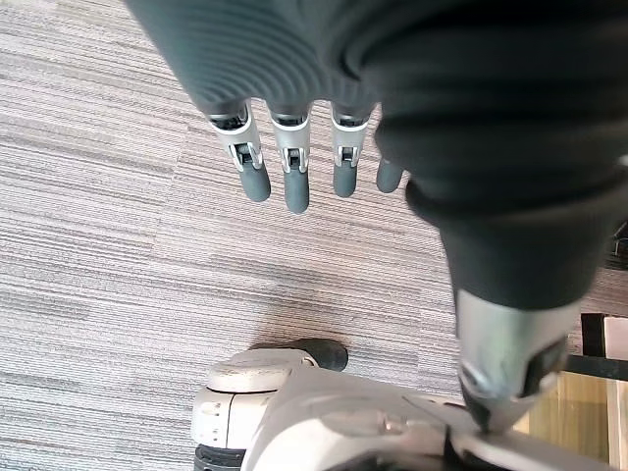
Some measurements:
Tell me the distance from the viewpoint to the grey carpet @ x=99, y=246. A rough figure will do. Answer: 518 mm
how far away is point x=290, y=298 from the camera in this shot
A rough figure will do. Answer: 553 mm
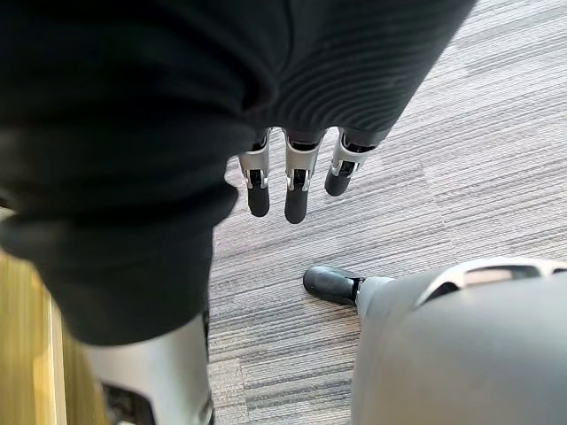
Tell me the distance from the viewpoint to the grey carpet @ x=461, y=178. A rough figure will do. Answer: 502 mm
how far away is point x=275, y=52 from the camera in this shot
A rough figure will do. Answer: 48 mm
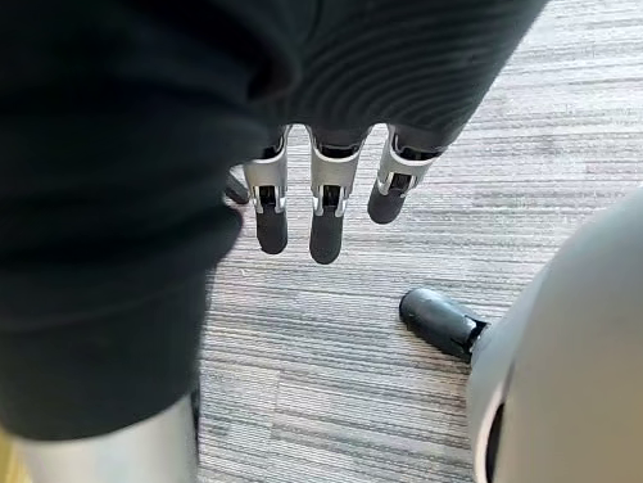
Tell me the distance from the viewpoint to point x=363, y=123. A rough figure will do. Answer: 82 mm
how far away is point x=443, y=346 from the camera in this shot
A rough figure will do. Answer: 505 mm
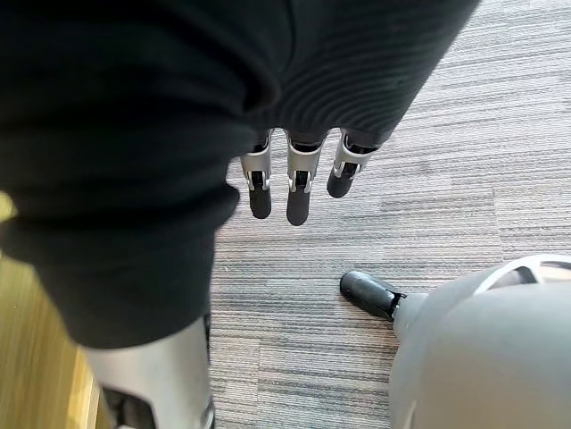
Tell me the distance from the viewpoint to the floor @ x=401, y=135. A rough figure will do. Answer: 566 mm
how far away is point x=544, y=290 from the camera in this shot
A rough figure will do. Answer: 136 mm
